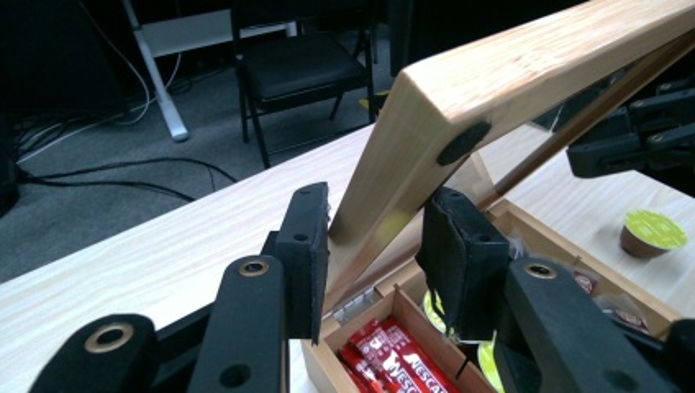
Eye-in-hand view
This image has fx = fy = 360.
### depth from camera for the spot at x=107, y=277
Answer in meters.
Roughly 0.366 meters.

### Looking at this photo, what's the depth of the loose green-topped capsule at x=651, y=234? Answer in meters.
The depth is 0.352 meters.

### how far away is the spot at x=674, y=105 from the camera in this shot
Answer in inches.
It's 9.3 inches away.

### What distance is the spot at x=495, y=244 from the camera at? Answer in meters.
It's 0.073 meters away.

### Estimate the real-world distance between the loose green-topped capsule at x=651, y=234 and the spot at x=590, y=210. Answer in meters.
About 0.080 meters apart.

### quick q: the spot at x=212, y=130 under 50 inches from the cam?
no

